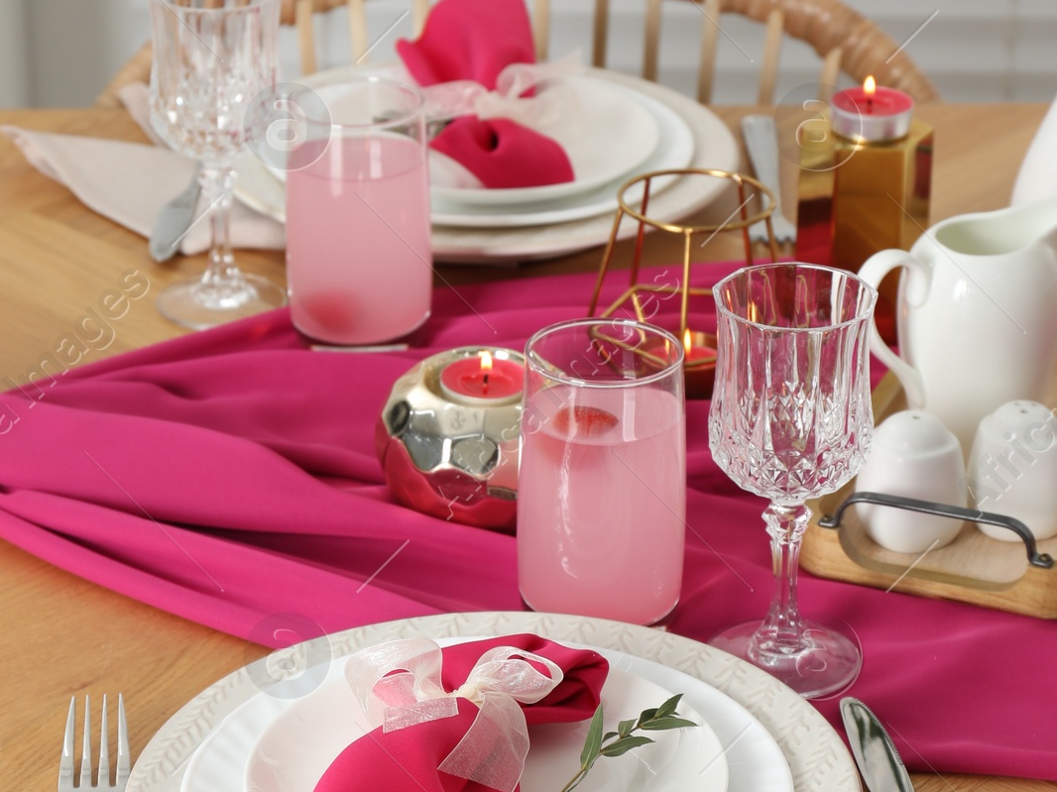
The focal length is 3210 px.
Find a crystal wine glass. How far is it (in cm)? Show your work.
Location: (790, 437)
Opposite edges: (790, 262), (800, 695)
Size in pixels = √((800 - 790)² + (695 - 262)²) = 433 px
True size ≈ 18.3 cm
Depth = focal length · true size / size in pixels = 3210 · 18.3 / 433 = 135.7 cm
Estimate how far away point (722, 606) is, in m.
1.426
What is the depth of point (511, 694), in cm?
124.4
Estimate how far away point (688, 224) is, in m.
1.767
